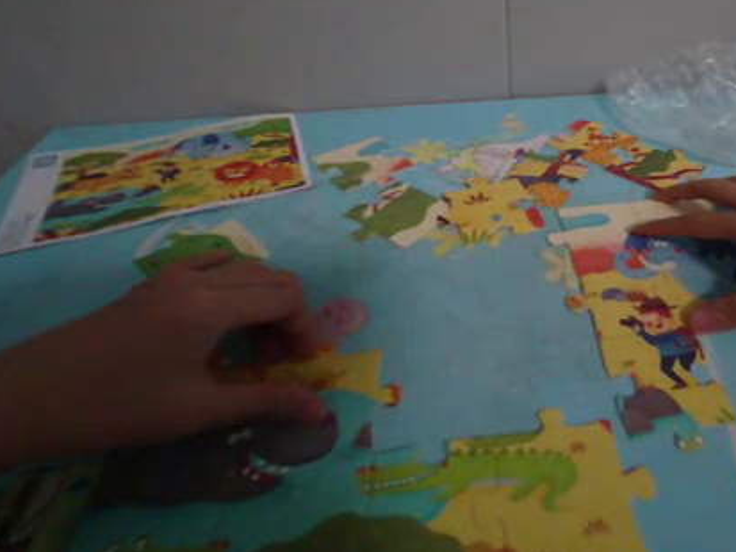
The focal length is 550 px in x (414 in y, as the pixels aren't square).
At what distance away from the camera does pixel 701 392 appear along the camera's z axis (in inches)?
10.33

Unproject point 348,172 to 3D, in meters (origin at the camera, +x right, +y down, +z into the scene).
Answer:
(-0.017, -0.096, 0.421)

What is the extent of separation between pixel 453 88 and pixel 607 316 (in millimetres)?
294

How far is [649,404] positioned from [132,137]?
46.2 centimetres

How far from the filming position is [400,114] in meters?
0.47

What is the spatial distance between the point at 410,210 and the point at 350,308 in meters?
0.09

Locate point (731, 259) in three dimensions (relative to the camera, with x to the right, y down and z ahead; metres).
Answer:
(0.209, -0.002, 0.298)

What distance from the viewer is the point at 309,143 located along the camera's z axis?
0.46 m

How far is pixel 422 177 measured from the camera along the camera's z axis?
0.40 metres

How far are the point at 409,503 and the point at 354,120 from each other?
0.35 meters

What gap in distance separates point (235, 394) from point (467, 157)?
9.31 inches

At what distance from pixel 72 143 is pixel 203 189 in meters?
0.15

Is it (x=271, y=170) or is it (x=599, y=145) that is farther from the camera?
(x=271, y=170)

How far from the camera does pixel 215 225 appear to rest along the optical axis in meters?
0.41

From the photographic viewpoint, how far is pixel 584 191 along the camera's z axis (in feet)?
1.18

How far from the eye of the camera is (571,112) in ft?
1.40

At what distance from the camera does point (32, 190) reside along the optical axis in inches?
18.53

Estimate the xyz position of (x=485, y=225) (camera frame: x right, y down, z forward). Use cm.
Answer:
(7.1, -3.8, 35.9)

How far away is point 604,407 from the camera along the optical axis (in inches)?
10.67
